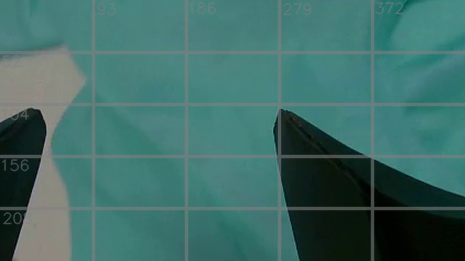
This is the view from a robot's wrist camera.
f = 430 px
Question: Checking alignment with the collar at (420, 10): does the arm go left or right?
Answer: Right.

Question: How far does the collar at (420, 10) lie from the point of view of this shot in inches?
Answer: Around 9.9 inches.

